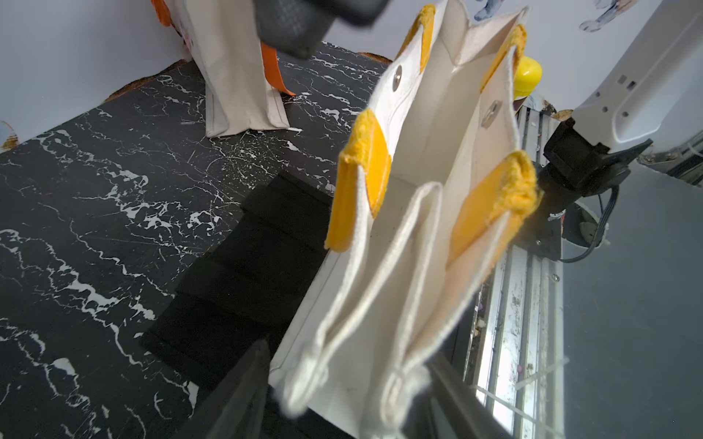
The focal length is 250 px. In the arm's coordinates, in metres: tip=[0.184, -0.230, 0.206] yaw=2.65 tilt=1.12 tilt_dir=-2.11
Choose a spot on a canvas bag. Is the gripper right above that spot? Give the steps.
Canvas bag: at (216, 25)
Going straight down, the gripper lands at: (323, 389)
Offset right in the image ≈ -0.172 m
Offset up in the image ≈ 0.385 m
Image right, in the arm's axes = (cos(yaw), sin(yaw)) = (cos(2.65), sin(2.65)) = (-0.882, 0.472)
Image up, in the arm's axes = (-sin(yaw), cos(yaw)) = (-0.472, -0.882)
Move = offset right × image right + offset up × image up = -0.172 × (-0.882, 0.472) + 0.385 × (-0.472, -0.882) = (-0.030, -0.421) m
New position = tip + move = (0.184, -0.230) + (-0.030, -0.421) = (0.154, -0.651) m
Length of the move = √((-0.030)² + (-0.421)²) = 0.422 m
Lined up (within 0.02 m)? 0.422 ≥ 0.02, so no
